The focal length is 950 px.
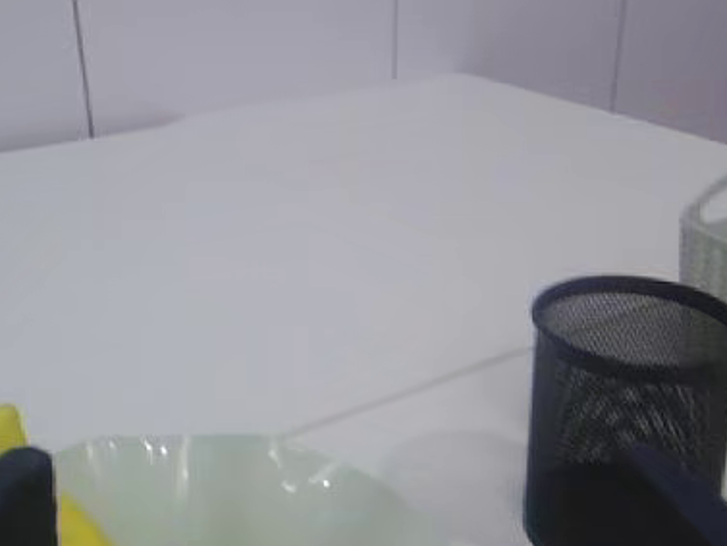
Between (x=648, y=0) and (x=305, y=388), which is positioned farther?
(x=648, y=0)

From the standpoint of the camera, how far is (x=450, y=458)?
480mm

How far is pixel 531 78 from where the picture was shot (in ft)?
4.359

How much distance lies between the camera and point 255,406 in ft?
1.718

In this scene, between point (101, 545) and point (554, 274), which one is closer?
point (101, 545)

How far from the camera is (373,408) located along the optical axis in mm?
522

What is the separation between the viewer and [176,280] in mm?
670

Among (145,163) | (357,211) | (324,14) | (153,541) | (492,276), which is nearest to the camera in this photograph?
(153,541)

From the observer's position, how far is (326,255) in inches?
28.09

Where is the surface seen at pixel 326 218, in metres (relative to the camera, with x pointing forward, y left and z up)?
(0.783, 0.030, 0.045)

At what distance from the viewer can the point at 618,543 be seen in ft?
0.371

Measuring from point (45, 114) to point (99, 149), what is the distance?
0.079 meters

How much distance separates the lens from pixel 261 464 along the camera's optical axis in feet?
1.312

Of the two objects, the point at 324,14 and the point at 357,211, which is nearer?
the point at 357,211

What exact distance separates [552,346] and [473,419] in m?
0.137

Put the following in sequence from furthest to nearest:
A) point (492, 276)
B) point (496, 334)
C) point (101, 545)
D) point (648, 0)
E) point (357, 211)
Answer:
point (648, 0)
point (357, 211)
point (492, 276)
point (496, 334)
point (101, 545)

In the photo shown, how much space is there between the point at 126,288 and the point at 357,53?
59.3 centimetres

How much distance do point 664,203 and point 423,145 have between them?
25.5 cm

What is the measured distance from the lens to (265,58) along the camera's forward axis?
109.6cm

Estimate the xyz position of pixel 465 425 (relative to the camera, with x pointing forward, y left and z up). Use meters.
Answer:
(0.507, -0.054, -0.081)

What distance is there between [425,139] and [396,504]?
0.664m

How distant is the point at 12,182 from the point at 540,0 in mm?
756

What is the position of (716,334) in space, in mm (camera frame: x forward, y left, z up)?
(409, -147, -26)
